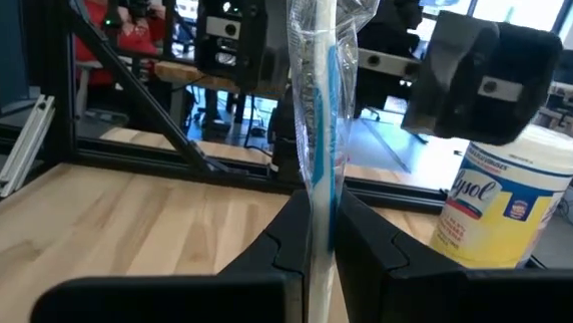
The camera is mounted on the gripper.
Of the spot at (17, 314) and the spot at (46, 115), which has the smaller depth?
spot at (17, 314)
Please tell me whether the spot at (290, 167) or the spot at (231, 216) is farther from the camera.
spot at (290, 167)
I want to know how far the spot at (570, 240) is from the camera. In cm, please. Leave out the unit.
227.4
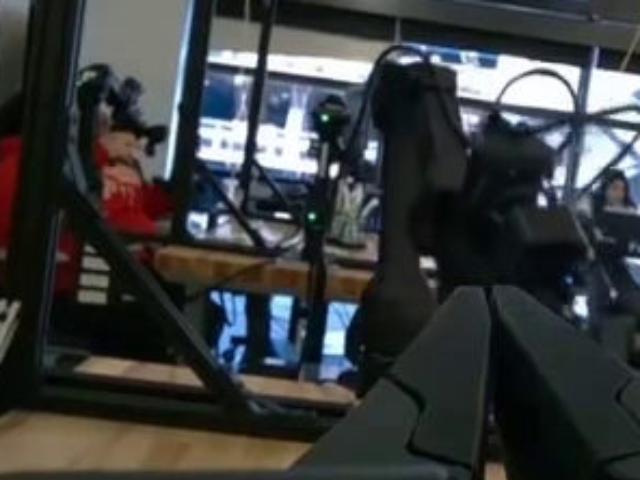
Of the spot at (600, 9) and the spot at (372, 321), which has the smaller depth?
spot at (372, 321)
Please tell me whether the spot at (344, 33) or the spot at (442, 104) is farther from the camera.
spot at (344, 33)
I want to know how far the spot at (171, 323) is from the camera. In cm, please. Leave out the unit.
73.0
